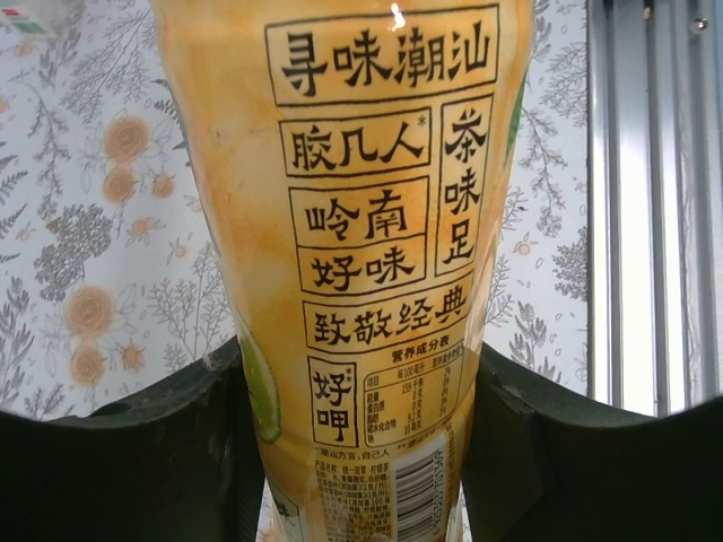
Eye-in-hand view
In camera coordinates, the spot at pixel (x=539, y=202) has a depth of 326 millimetres.
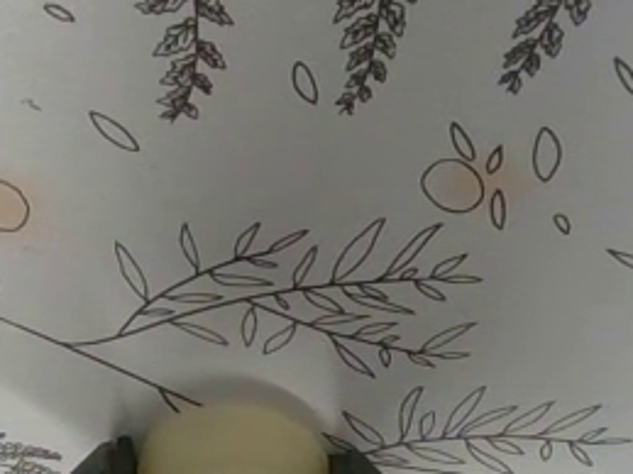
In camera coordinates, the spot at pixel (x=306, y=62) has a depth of 109 millimetres.
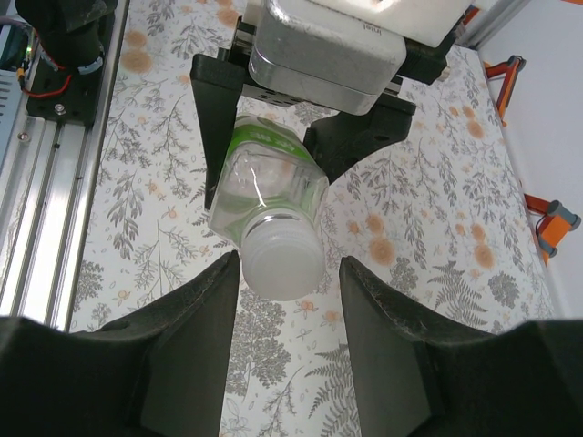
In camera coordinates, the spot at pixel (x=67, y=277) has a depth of 373 millimetres.
